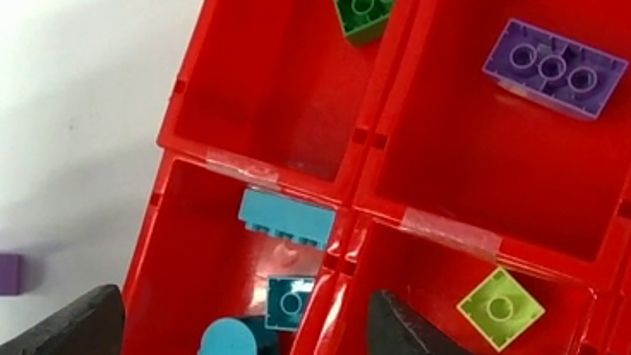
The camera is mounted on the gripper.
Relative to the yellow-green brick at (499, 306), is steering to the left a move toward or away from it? Away from
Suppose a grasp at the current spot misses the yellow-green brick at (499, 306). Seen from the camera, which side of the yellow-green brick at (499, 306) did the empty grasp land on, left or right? Left
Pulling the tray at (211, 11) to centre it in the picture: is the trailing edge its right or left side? Left
